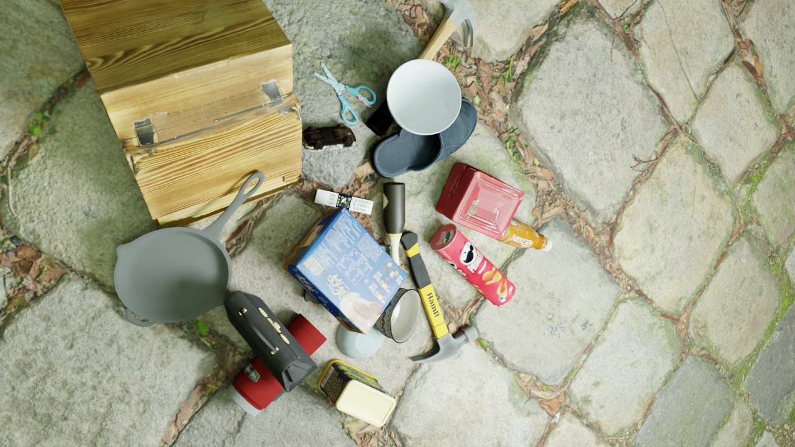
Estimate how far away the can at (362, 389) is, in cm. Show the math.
Edges: (320, 375), (393, 412)
True span across the line of sight ≈ 16.9 cm
Span in pixels = √((393 - 320)² + (412 - 375)²) = 82 px
Focal length ≈ 570 px
Depth = focal length · true span / span in pixels = 570 · 16.9 / 82 = 117.5 cm
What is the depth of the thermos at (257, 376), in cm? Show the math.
Edges: (237, 404), (315, 327)
True span across the line of sight ≈ 21.6 cm
Span in pixels = √((315 - 237)² + (404 - 327)²) = 110 px
Depth = focal length · true span / span in pixels = 570 · 21.6 / 110 = 111.9 cm
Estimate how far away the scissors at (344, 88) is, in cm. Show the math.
Edges: (320, 62), (372, 105)
True span across the line of sight ≈ 13.0 cm
Span in pixels = √((372 - 320)² + (105 - 62)²) = 67 px
Depth = focal length · true span / span in pixels = 570 · 13.0 / 67 = 110.6 cm
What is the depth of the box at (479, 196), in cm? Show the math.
Edges: (444, 185), (513, 218)
True span across the line of sight ≈ 16.8 cm
Span in pixels = √((513 - 444)² + (218 - 185)²) = 76 px
Depth = focal length · true span / span in pixels = 570 · 16.8 / 76 = 126.0 cm
